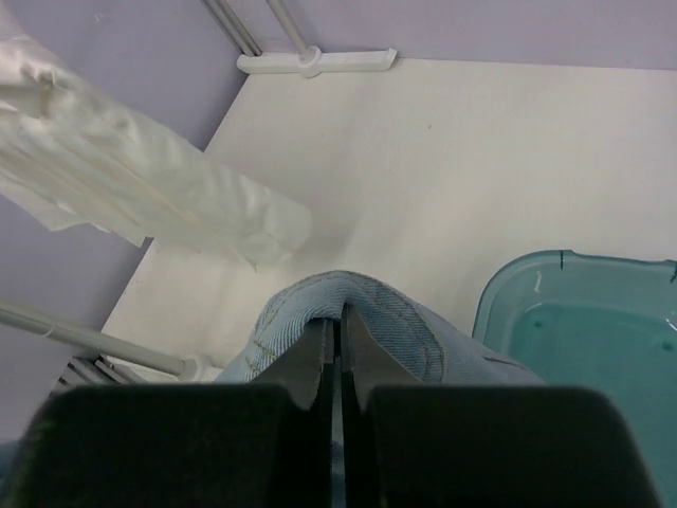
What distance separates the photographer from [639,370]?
441 mm

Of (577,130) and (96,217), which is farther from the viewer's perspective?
(577,130)

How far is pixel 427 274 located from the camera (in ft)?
1.888

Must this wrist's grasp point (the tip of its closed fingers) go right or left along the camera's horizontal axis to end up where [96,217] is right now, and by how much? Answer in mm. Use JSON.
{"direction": "left", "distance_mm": 264}

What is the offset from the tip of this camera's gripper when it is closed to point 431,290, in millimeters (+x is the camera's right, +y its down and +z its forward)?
(122, 24, 416)

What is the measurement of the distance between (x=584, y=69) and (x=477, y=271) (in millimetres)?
345

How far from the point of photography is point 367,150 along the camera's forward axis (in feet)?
2.287

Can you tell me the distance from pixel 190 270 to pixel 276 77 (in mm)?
438

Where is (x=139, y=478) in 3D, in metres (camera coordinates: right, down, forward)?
(-0.015, 0.016, 0.030)

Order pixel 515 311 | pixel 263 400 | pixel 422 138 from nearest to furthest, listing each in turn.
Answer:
pixel 263 400 < pixel 515 311 < pixel 422 138

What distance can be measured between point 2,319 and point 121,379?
14.36 inches

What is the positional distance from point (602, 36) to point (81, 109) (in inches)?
24.50

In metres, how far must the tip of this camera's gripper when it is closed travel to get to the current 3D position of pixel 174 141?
0.287

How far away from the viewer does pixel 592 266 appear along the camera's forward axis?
1.413 feet

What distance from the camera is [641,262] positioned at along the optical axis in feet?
1.350

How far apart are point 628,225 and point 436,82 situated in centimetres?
37.6

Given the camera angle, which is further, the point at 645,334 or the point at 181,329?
the point at 181,329

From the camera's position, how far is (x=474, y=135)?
62.9cm

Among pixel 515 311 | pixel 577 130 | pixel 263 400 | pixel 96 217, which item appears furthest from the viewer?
pixel 577 130

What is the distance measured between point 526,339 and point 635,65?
1.353 feet

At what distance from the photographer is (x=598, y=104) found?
1.873ft

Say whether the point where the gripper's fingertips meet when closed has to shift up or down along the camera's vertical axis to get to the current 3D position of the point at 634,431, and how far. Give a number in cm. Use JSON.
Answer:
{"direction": "down", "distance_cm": 15.9}

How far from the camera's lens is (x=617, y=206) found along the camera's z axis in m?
0.513

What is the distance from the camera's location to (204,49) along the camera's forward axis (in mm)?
826

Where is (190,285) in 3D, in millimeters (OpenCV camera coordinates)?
(-270, 47, 734)

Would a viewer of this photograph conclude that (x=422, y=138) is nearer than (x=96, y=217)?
No

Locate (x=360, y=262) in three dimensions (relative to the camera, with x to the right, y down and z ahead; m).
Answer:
(0.026, 0.007, 0.622)
